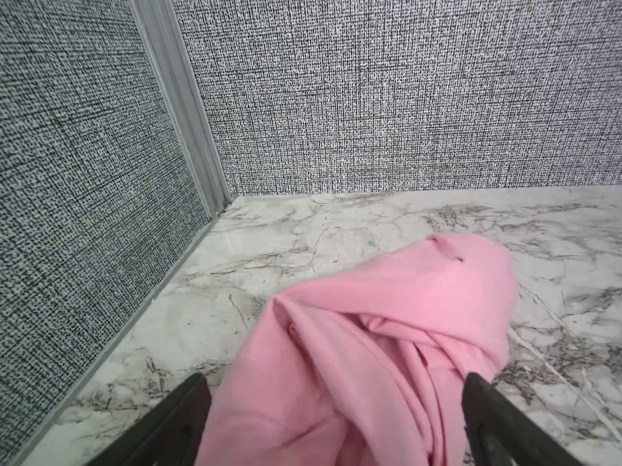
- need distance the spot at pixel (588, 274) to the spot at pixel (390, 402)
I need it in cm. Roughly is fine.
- Around 28 cm
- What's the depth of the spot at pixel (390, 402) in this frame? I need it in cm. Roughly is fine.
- Around 14 cm
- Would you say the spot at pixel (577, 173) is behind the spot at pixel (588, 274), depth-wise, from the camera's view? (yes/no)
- Yes
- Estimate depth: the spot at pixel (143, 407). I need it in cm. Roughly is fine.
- Around 21 cm
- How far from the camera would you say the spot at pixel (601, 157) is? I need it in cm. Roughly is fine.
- Around 41 cm
